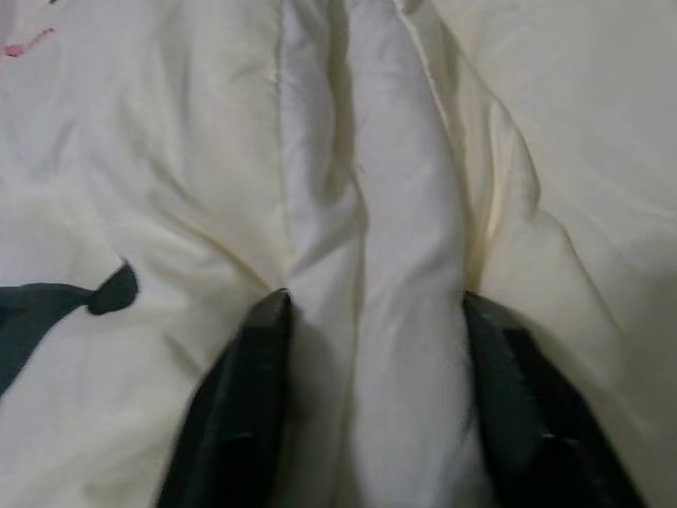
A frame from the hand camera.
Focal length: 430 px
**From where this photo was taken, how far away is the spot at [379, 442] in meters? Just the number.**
0.082

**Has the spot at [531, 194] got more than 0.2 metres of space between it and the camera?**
no

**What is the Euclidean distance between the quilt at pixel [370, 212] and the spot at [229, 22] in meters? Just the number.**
0.072

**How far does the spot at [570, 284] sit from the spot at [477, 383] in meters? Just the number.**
0.033

